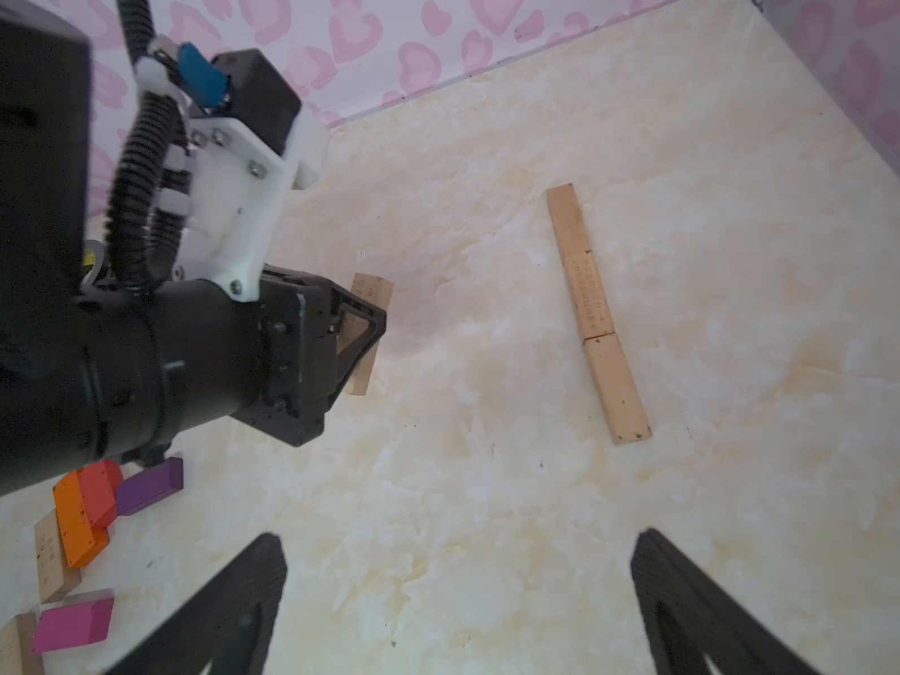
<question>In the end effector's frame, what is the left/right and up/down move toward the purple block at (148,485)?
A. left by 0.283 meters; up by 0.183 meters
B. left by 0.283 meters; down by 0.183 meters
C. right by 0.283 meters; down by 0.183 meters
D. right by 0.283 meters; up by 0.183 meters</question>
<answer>B</answer>
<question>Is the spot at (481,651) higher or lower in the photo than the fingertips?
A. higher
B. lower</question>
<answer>B</answer>
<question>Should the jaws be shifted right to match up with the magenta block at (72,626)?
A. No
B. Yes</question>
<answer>A</answer>
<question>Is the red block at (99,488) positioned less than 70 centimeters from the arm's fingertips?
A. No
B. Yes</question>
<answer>B</answer>
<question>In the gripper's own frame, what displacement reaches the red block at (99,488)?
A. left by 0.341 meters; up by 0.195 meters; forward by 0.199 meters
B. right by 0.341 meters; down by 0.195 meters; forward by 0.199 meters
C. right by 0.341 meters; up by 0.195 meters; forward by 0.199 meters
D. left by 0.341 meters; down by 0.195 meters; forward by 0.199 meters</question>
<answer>D</answer>
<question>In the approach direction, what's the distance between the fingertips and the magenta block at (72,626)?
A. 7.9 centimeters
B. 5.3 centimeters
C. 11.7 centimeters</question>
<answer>C</answer>
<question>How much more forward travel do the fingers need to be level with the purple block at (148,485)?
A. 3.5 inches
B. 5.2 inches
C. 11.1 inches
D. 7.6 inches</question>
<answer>D</answer>
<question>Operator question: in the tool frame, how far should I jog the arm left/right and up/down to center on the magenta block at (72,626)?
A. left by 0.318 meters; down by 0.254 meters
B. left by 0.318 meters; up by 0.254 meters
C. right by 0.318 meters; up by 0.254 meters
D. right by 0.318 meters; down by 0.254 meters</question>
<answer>A</answer>
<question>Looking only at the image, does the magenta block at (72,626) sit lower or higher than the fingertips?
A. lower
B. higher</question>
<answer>A</answer>
